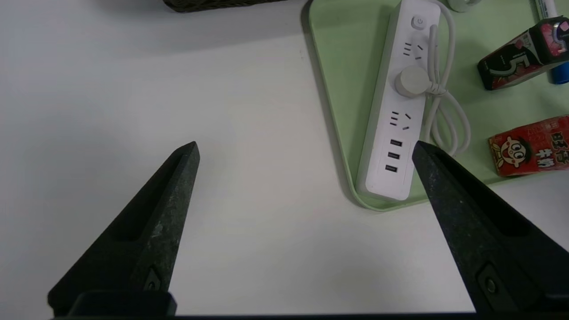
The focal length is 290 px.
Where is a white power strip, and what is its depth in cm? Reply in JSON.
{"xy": [396, 114], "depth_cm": 30.7}
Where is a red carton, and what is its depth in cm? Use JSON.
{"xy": [530, 148], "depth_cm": 29.5}
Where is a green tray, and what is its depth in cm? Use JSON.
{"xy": [348, 21], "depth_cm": 35.4}
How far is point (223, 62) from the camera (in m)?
0.335
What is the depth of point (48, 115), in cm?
30.7
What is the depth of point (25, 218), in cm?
28.8
